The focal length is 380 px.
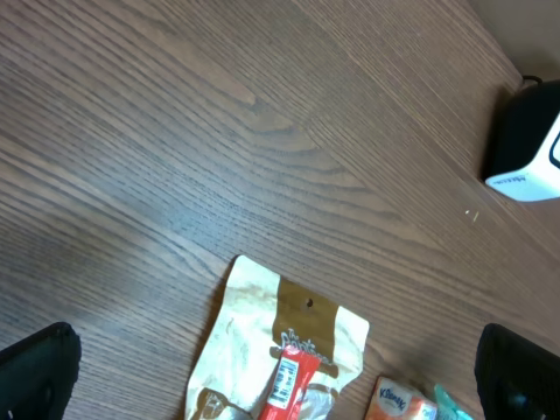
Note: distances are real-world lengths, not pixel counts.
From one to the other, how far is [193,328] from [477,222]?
0.339 meters

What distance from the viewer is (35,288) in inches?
8.84

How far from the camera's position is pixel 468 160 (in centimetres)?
42.5

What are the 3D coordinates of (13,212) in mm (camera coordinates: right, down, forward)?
(-157, 2, 219)

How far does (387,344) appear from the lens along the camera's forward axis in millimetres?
369

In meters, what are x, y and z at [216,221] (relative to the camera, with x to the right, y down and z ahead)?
(-0.047, 0.008, 0.281)

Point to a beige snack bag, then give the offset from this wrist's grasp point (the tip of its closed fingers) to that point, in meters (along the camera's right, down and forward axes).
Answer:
(289, 340), offset (0.010, 0.064, 0.190)

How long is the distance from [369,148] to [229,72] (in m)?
0.147

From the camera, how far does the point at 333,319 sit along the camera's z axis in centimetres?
33.0

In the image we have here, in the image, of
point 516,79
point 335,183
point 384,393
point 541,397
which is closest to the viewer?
point 541,397

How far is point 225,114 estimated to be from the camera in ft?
0.930

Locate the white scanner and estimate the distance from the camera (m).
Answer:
[552, 139], 0.378 m

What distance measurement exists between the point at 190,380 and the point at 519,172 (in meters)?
0.372

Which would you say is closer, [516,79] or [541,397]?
[541,397]

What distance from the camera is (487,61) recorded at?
17.28 inches

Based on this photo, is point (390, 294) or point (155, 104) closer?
point (155, 104)

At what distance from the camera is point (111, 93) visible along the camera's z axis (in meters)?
0.244

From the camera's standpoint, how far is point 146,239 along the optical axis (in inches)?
10.09

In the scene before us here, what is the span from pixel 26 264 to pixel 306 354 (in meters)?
0.198
